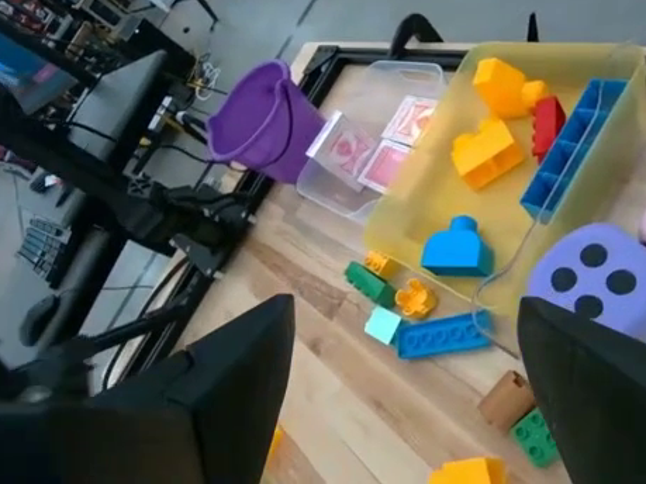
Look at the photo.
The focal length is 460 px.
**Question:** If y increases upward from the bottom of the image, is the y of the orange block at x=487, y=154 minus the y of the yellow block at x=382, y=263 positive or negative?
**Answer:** positive

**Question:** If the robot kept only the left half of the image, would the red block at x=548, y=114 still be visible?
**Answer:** no

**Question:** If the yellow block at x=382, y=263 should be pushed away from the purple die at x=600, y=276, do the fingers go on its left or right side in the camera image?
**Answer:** right

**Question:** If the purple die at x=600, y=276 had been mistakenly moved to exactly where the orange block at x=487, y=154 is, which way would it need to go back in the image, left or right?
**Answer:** right

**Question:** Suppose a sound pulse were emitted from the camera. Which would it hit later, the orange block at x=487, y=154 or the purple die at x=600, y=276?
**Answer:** the orange block

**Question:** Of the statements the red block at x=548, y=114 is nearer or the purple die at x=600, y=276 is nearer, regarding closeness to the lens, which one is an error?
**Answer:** the red block is nearer

